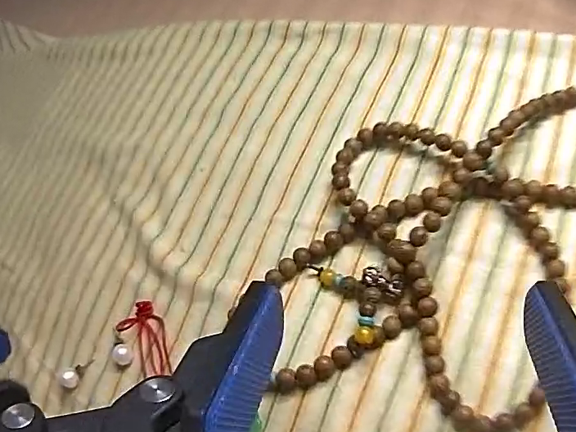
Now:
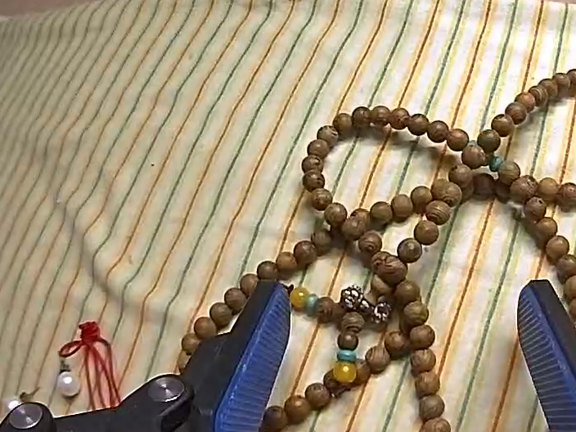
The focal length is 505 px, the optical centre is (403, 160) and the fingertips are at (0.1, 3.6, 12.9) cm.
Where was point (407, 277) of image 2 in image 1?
[416, 258]
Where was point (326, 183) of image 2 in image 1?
[351, 184]
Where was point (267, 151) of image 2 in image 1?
[302, 158]
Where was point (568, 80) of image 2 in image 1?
[553, 99]
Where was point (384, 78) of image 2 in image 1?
[400, 99]
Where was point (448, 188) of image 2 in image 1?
[451, 187]
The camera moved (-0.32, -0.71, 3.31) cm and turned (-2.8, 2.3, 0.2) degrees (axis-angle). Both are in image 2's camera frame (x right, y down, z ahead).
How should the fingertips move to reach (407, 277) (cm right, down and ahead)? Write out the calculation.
In image 1: (416, 258)
Lens distortion: small
Without the rotation = (416, 258) rotated by (2.8, -2.3, -0.2) degrees = (396, 233)
Disparity in y = 233 - 277 = -44 px
Pixels from centre = 233 - 160 = 73 px
Depth = (focal length * move down - pixels from centre * move ahead) / disparity = (505 * (-0.71) - 73 * 3.31) / (-44) = (-358.55 - 241.63) / (-44) = -600.18 / (-44) = 13.6 cm
Right of the camera = (x - centre x) * depth / focal length = (407 - 403) * 13.6 / 505 = 0.1 cm
Down from the camera = (y - centre y) * depth / focal length = (277 - 160) * 13.6 / 505 = 3.2 cm
Offset = (right, down, depth) - fingertips = (0.1, 3.2, 13.6) - (0.1, 3.6, 12.9) = (0.0, -0.4, 0.7) cm
Between the fingers? maybe
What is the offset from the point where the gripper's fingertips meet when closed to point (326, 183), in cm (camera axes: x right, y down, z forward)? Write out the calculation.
In image 1: (351, 184)
Lens distortion: small
Without the rotation = (351, 184) rotated by (2.8, -2.3, -0.2) degrees = (331, 160)
Disparity in y = 160 - 183 = -23 px
Pixels from centre = 160 - 160 = 0 px
Depth = (focal length * move down - pixels from centre * move ahead) / disparity = (505 * (-0.71) - 0 * 3.31) / (-23) = (-358.55 - 0) / (-23) = -358.55 / (-23) = 15.6 cm
Right of the camera = (x - centre x) * depth / focal length = (326 - 403) * 15.6 / 505 = -2.4 cm
Down from the camera = (y - centre y) * depth / focal length = (183 - 160) * 15.6 / 505 = 0.7 cm
Offset = (right, down, depth) - fingertips = (-2.4, 0.7, 15.6) - (0.1, 3.6, 12.9) = (-2.5, -2.9, 2.7) cm
Between the fingers? no
